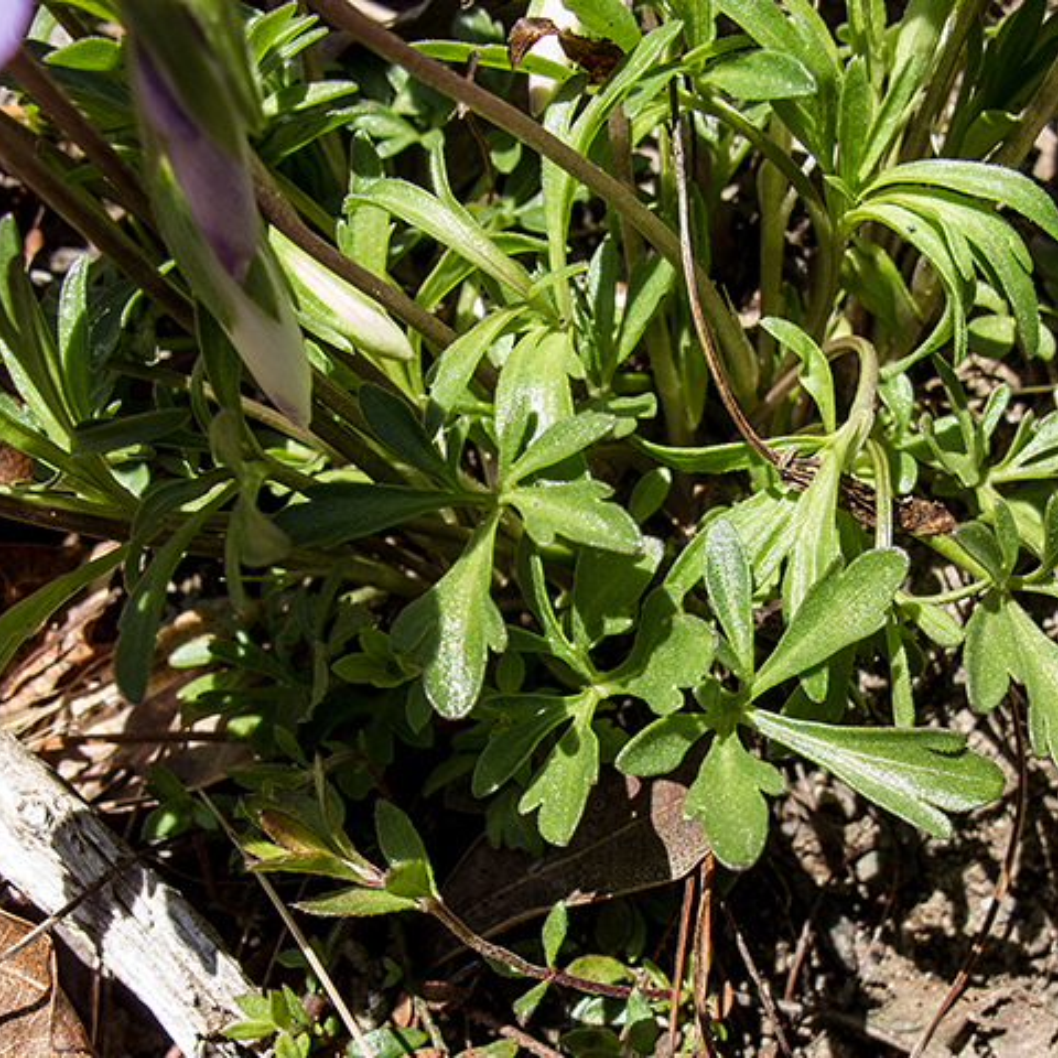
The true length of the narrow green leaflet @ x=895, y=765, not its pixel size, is 2 centimeters.
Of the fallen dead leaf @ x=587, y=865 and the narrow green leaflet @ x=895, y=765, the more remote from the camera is the fallen dead leaf.
